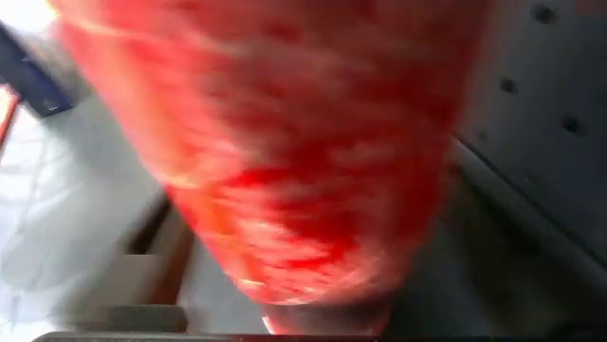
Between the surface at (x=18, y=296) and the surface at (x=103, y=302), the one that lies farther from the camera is the surface at (x=18, y=296).
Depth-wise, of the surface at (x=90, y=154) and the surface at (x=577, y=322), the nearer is the surface at (x=577, y=322).
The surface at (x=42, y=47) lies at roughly 287 millimeters from the camera.
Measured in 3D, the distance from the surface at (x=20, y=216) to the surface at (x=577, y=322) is 318 millimeters.
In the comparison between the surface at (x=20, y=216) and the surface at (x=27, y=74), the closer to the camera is the surface at (x=20, y=216).
